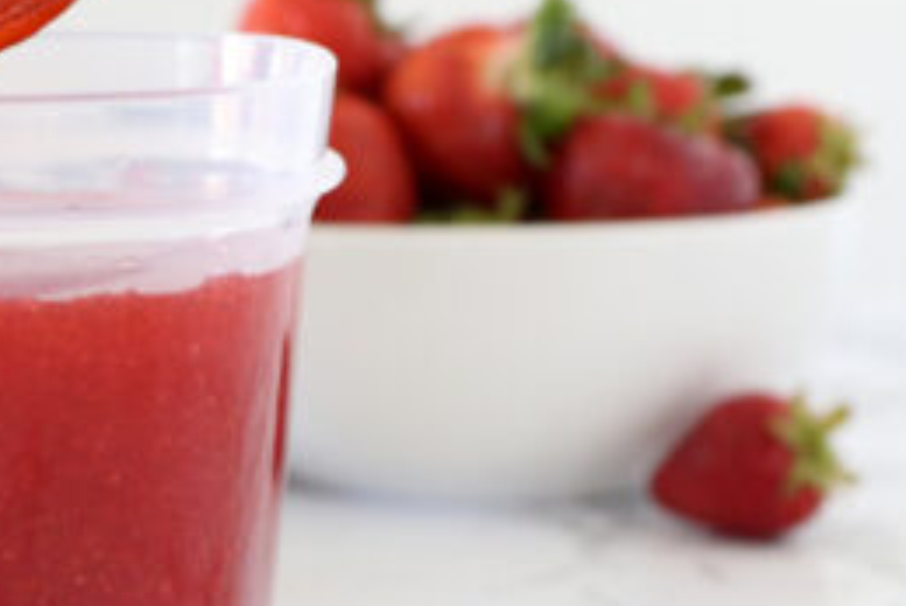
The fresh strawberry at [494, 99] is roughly three centimetres across.
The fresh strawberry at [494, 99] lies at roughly sixty-seven centimetres from the camera.
